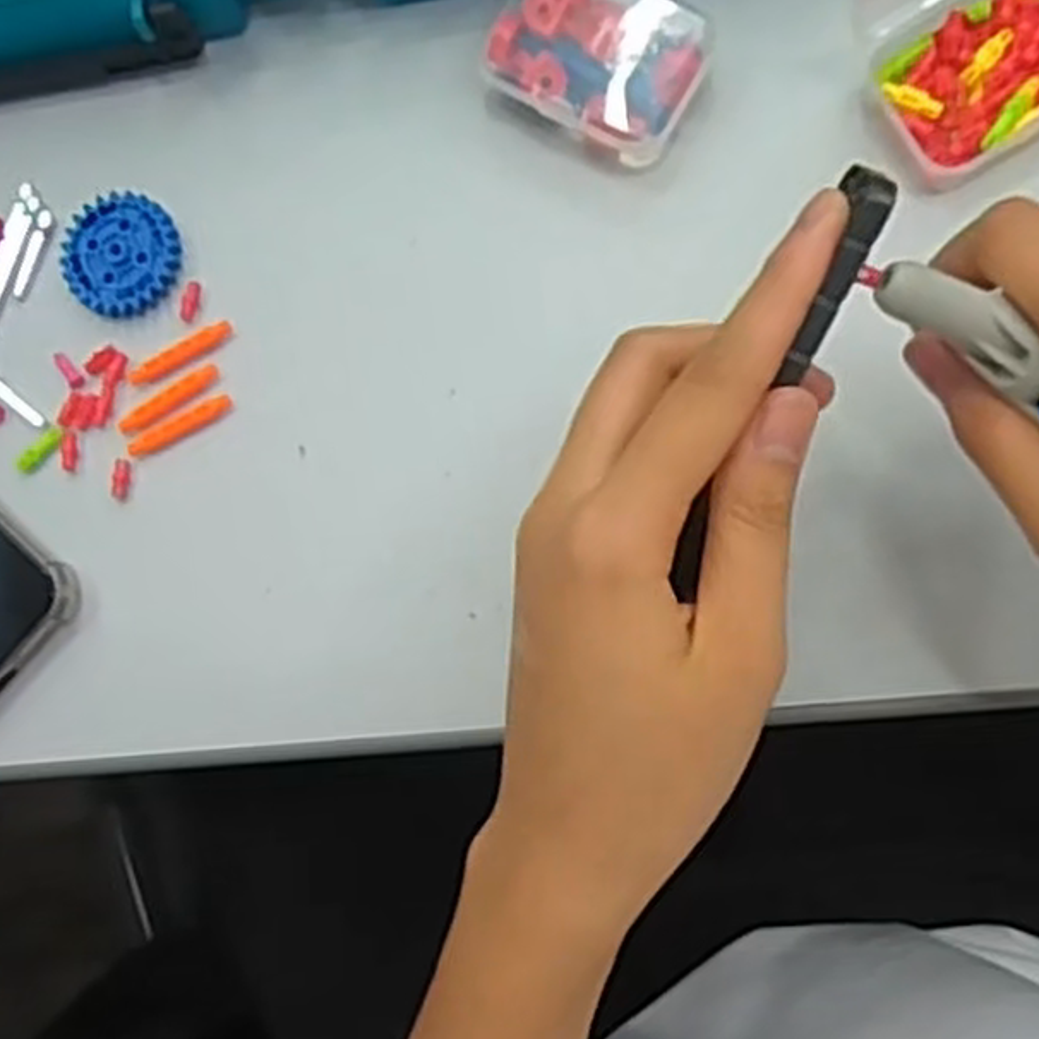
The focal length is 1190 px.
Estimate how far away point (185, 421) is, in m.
0.384
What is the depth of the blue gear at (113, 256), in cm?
38.9
